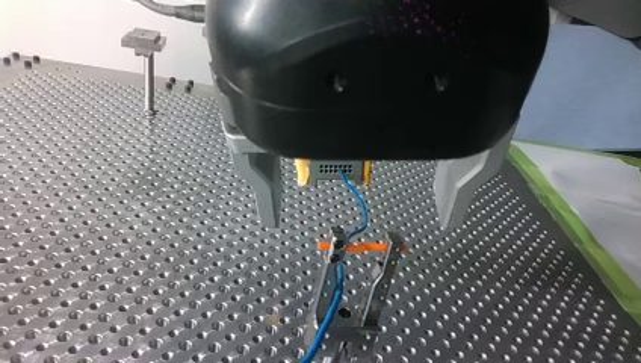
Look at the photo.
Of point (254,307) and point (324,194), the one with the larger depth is point (324,194).
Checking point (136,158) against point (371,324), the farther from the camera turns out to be point (136,158).
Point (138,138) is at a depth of 57.6 cm.
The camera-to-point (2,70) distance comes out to 67.7 cm.
